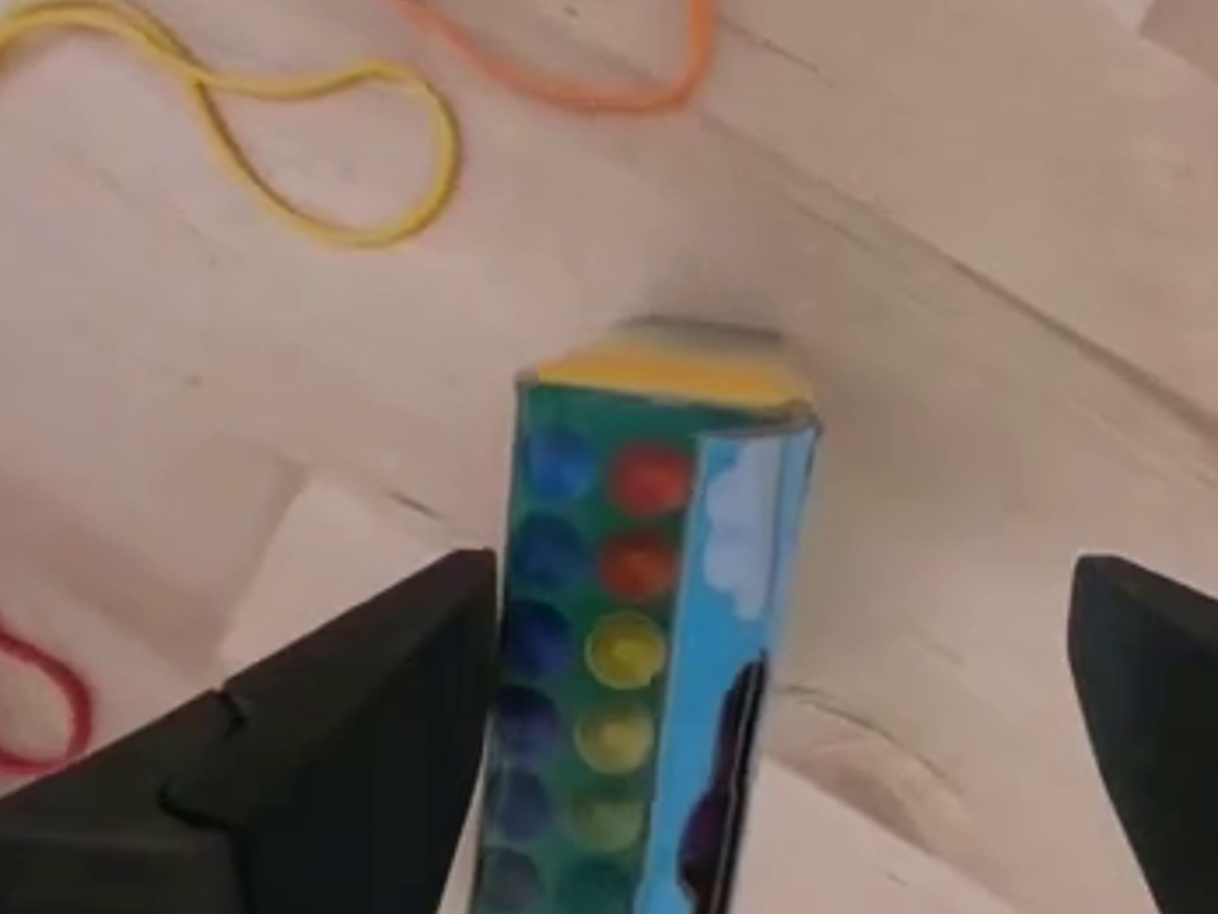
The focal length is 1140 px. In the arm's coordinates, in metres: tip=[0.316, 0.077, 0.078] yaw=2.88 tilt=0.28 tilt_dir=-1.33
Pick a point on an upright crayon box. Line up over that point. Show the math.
Upright crayon box: pixel (635, 684)
Going straight down, the gripper lands at: (828, 448)
Error right in the picture ≈ -0.015 m
Error up in the picture ≈ -0.008 m
Picture right, in the arm's axes = (cos(yaw), sin(yaw)) = (cos(2.88), sin(2.88)) = (-0.966, 0.259)
Picture up, in the arm's axes = (-sin(yaw), cos(yaw)) = (-0.259, -0.966)
Move = error right × picture right + error up × picture up = -0.015 × (-0.966, 0.259) + (-0.008) × (-0.259, -0.966) = (0.017, 0.004) m
Target = tip + move = (0.316, 0.077) + (0.017, 0.004) = (0.333, 0.081) m
Distance to move = √(0.017² + 0.004²) = 0.017 m
Lined up before moving (within 0.02 m)? 0.017 < 0.02, so yes
